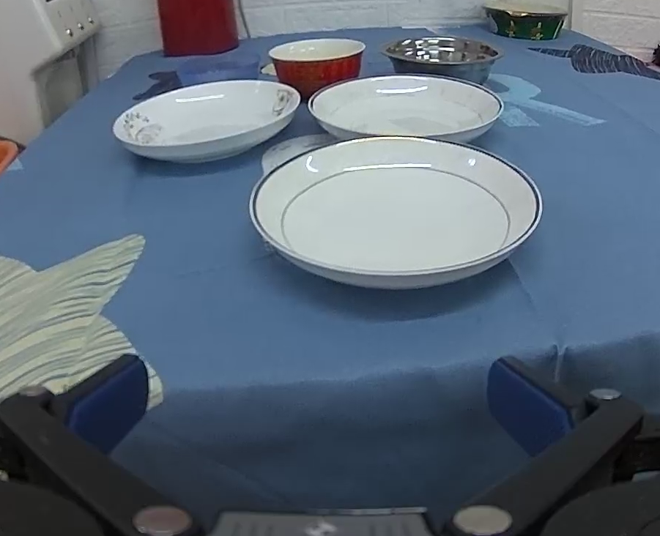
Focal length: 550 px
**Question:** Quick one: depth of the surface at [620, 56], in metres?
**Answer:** The camera is 0.756 metres from the surface at [620, 56].

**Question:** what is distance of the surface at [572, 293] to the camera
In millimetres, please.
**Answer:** Looks like 281 millimetres.

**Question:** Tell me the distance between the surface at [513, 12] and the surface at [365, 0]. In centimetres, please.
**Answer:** Approximately 28.1 centimetres.

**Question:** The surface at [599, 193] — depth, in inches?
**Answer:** Approximately 14.6 inches.

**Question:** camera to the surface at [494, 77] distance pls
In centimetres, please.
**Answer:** I'd estimate 62.7 centimetres.

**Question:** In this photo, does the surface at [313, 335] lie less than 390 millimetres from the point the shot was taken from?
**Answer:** yep

